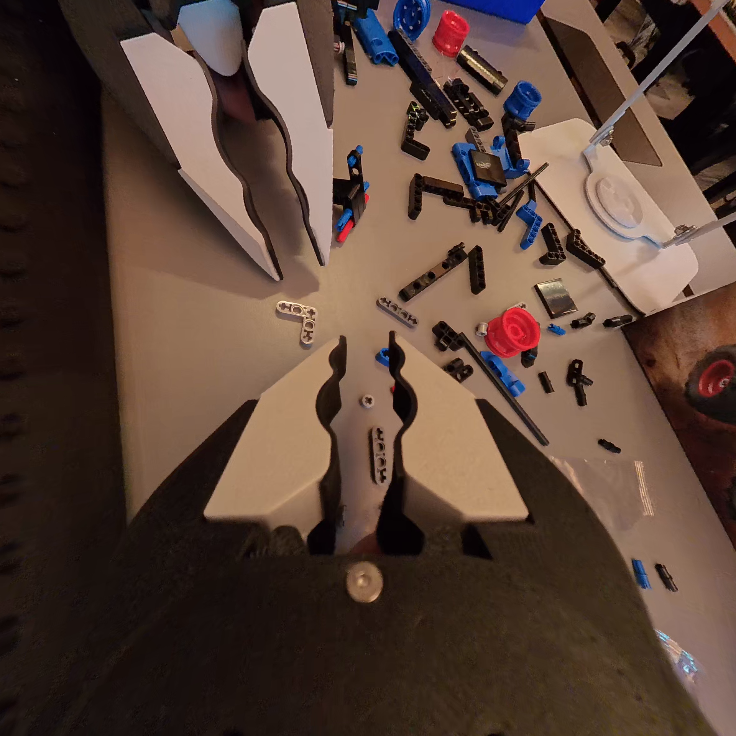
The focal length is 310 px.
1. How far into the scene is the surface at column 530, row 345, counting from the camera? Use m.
0.207 m
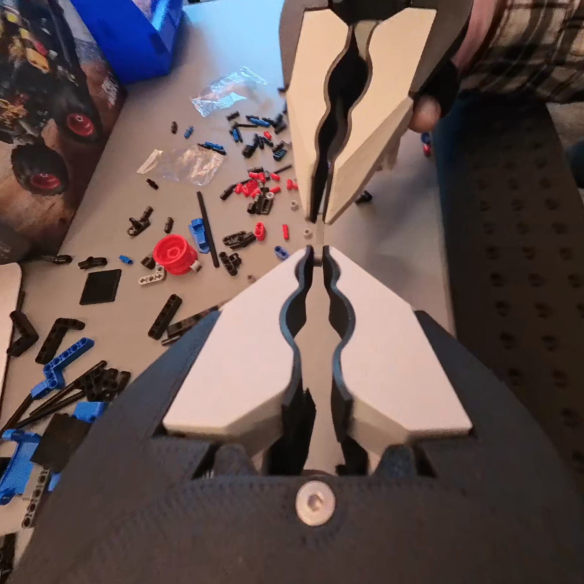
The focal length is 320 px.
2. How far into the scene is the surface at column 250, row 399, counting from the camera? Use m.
0.071 m
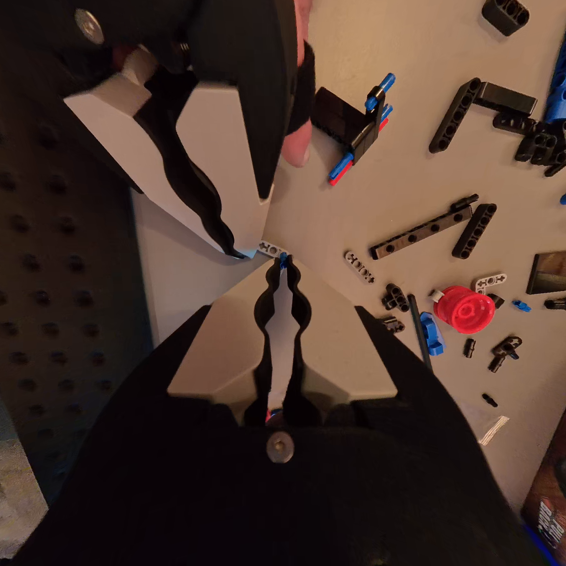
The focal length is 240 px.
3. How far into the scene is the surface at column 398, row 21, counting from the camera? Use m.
0.129 m
